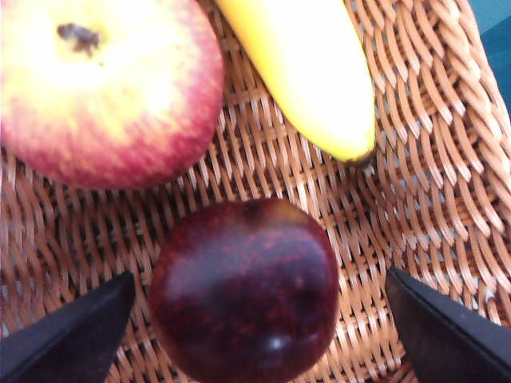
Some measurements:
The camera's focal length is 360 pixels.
Input: The gripper is over the red-yellow apple and must go to the banana. Which way across the image should it move, right or left?
a) right b) left
Output: a
Input: If the red-yellow apple were nudged toward the picture's centre line, which way would it travel, left or right?
a) right b) left
Output: a
Input: If you crop this photo from the bottom edge upward, is the banana the last of the two to be cut away, compared with the plum?
a) no b) yes
Output: b
